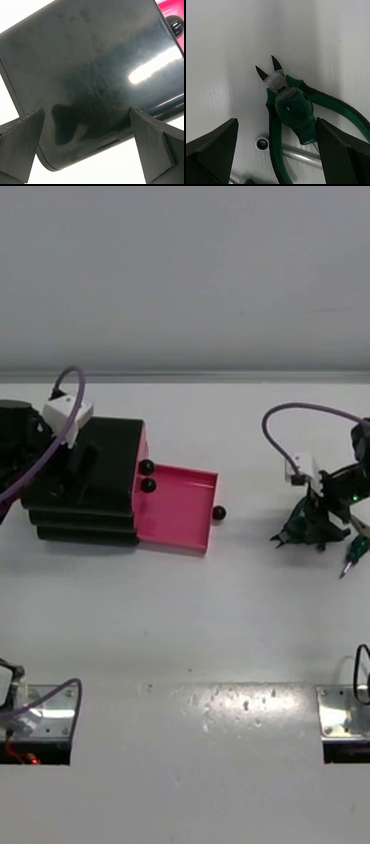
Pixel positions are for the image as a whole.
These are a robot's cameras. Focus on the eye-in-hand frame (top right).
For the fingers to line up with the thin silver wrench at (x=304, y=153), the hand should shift 1.3 in to the right.
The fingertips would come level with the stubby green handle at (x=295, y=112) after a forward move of 0.3 in.
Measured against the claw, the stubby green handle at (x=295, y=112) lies right.
